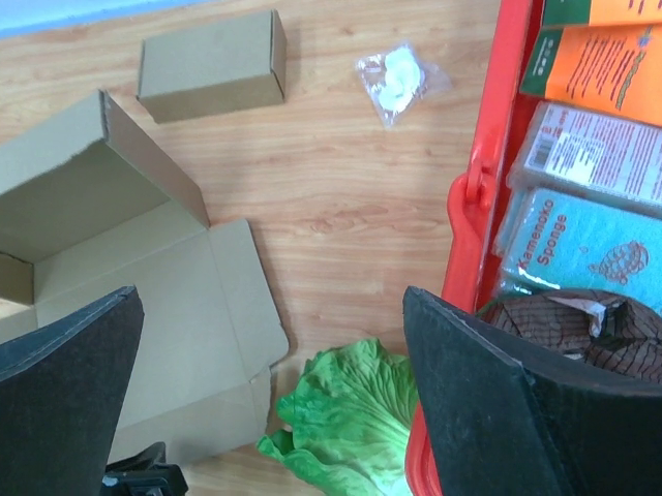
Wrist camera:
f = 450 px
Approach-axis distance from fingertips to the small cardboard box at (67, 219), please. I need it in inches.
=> Still 10.7 in.
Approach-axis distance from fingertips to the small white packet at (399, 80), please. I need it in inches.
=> Still 14.4 in.
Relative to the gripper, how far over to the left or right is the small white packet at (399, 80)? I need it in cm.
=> 14.4 cm to the right or so.
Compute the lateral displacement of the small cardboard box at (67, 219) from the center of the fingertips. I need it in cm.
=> 23.4 cm to the left to line up with the small cardboard box at (67, 219).
